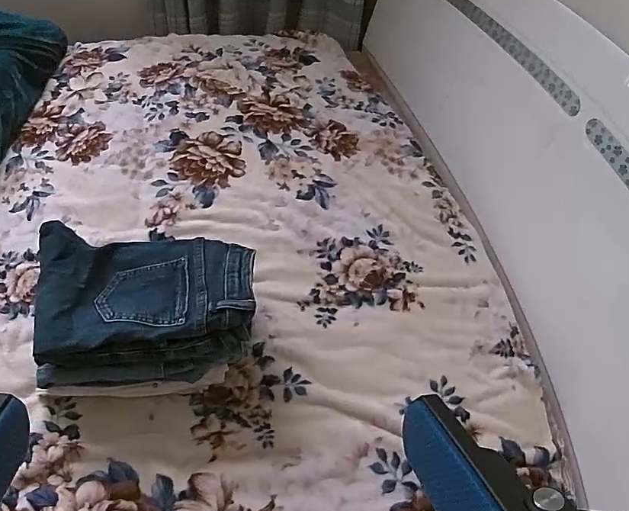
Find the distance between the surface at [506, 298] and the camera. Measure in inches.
30.5
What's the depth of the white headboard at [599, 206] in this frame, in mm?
627
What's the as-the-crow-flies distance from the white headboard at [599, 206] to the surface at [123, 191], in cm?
80.2
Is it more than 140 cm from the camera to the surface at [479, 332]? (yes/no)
No.
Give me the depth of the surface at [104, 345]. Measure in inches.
19.4
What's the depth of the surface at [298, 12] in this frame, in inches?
54.0
